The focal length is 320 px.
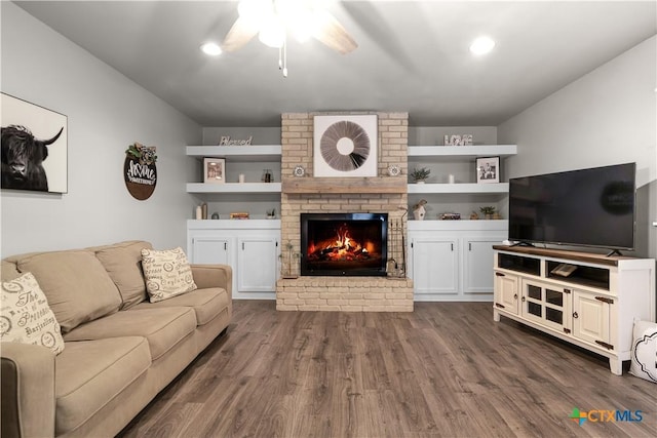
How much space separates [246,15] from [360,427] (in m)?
2.26

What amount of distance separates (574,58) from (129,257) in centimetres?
409

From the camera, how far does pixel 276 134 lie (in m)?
4.91

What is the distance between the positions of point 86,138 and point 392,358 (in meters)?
3.06

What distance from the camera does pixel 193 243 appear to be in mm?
4492

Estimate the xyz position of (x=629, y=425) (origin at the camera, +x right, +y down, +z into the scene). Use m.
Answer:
(1.63, 1.11, 1.75)

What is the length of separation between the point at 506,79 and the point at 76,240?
411 centimetres

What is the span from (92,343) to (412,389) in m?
1.87

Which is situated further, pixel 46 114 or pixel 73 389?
pixel 46 114

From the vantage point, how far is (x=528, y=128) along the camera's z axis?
13.3 feet

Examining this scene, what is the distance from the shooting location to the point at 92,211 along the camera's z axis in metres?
2.73

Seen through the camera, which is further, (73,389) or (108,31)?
(108,31)

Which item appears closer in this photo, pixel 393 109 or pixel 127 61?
pixel 127 61

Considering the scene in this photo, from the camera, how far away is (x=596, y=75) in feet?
9.70

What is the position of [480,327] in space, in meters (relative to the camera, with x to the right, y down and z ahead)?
(1.55, 1.11, 3.29)

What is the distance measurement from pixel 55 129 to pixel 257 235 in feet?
8.18

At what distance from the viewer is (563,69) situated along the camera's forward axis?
9.73ft

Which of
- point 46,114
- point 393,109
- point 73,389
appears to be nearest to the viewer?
point 73,389

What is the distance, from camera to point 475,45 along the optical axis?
2531 mm

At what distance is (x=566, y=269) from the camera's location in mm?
2803

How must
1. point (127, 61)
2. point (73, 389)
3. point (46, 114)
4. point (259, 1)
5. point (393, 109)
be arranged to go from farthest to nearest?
point (393, 109) → point (127, 61) → point (46, 114) → point (259, 1) → point (73, 389)

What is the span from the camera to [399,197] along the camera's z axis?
425 cm

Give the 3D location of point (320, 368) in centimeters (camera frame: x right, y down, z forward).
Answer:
(-6, 110, 238)
